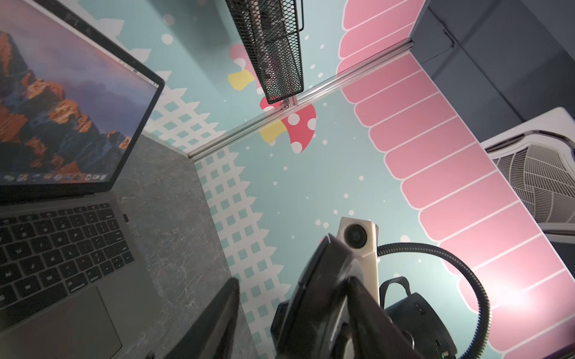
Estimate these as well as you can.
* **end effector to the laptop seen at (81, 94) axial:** 8 in
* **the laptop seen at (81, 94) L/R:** left
